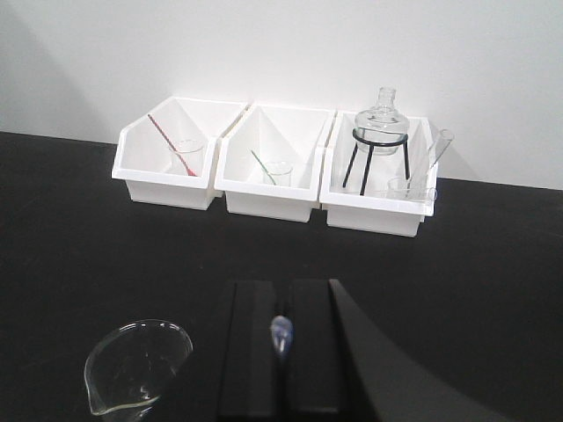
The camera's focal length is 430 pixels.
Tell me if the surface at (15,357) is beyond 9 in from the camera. yep
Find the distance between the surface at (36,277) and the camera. 20.9 in
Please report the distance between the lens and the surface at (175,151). 27.9 in
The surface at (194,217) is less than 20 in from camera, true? nope
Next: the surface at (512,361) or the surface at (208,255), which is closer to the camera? the surface at (512,361)
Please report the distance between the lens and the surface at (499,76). 27.2 in
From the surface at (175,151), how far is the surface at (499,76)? 20.9 in
